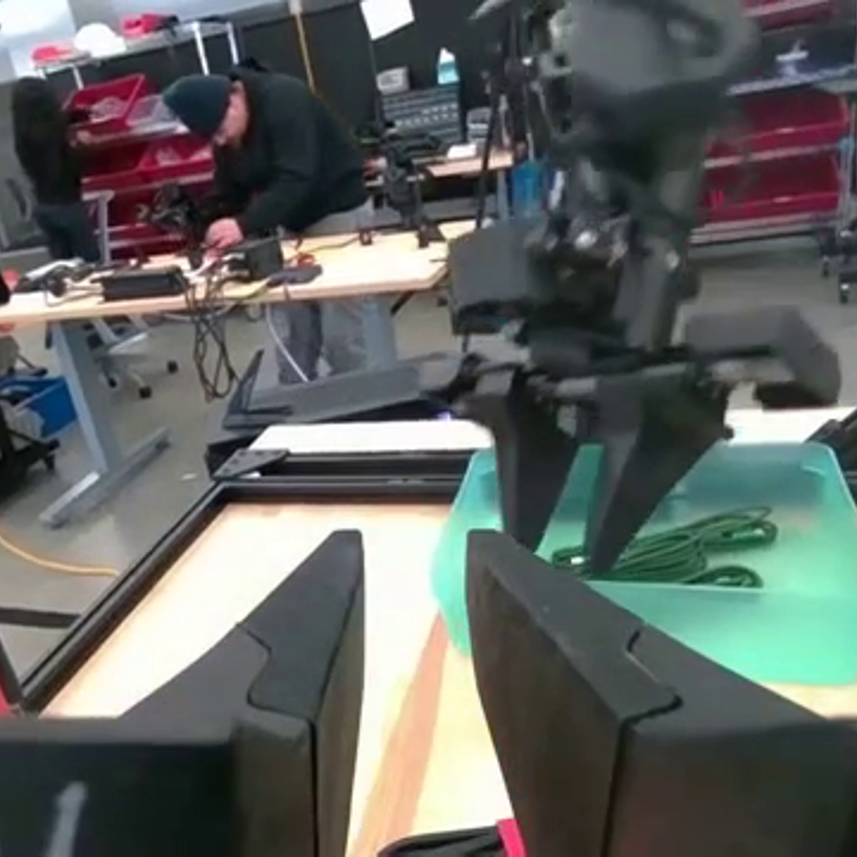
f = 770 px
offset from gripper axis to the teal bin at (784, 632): right 23 centimeters; down 19 centimeters
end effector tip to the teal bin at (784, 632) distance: 39 centimeters
